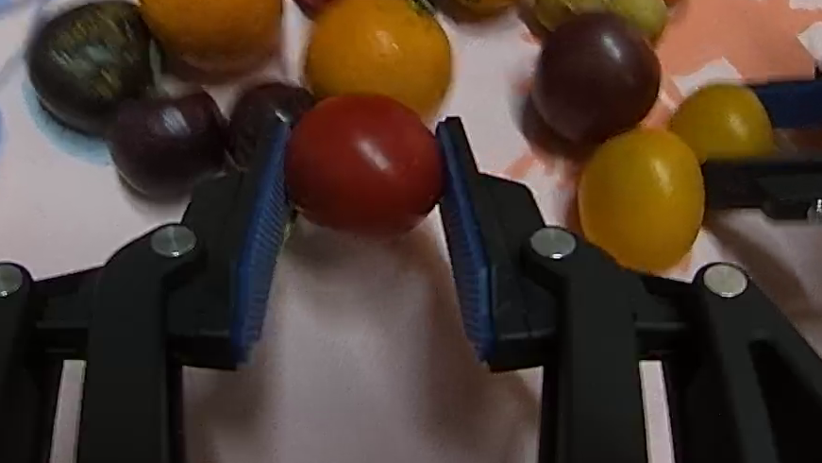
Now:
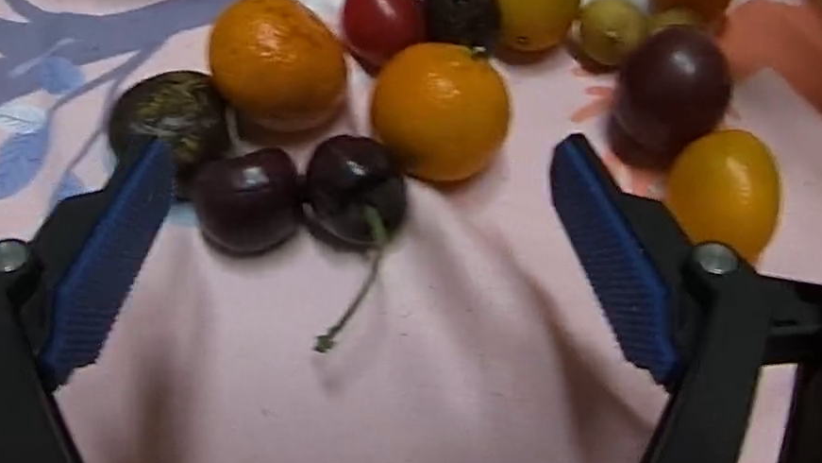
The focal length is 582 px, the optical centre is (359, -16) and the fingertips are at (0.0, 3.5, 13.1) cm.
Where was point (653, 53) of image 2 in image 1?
[577, 36]
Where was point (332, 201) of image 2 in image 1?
[254, 151]
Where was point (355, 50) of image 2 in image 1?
out of view
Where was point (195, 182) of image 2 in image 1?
[113, 121]
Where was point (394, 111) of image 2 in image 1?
[327, 61]
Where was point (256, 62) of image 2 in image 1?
out of view
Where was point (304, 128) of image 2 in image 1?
[231, 68]
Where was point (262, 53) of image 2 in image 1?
out of view
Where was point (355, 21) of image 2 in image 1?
out of view
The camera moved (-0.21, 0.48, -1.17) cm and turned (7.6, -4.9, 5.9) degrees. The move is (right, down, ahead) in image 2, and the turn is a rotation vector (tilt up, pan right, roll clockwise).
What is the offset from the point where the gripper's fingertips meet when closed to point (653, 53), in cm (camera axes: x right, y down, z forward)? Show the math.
In image 1: (577, 36)
Lens distortion: too large to triangulate
Estimated depth ≈ 15.7 cm
Right of the camera ≈ 8.8 cm
Down from the camera ≈ 2.1 cm
From the fingertips = (right, down, depth) - fingertips = (8.8, 2.1, 15.7) - (0.0, 3.5, 13.1) = (8.8, -1.4, 2.6) cm
Between the fingers? no
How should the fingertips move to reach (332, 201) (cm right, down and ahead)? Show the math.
In image 1: (254, 151)
Lens distortion: small
Corrected for the turn = (254, 151) rotated by (-7.6, 4.9, -5.9) degrees = (323, 244)
Parallax in y = 244 - 201 = 43 px
Pixels from centre = 244 - (-16) = 260 px
Depth = (focal length · move down - pixels from centre · move ahead) / parallax = (582 · 0.48 - 260 · (-1.17)) / 43 = (279.36 - (-304.2)) / 43 = 583.56 / 43 = 13.6 cm
Right of the camera ≈ -0.7 cm
Down from the camera ≈ 5.3 cm
From the fingertips = (right, down, depth) - fingertips = (-0.7, 5.3, 13.6) - (0.0, 3.5, 13.1) = (-0.7, 1.8, 0.5) cm
Between the fingers? no
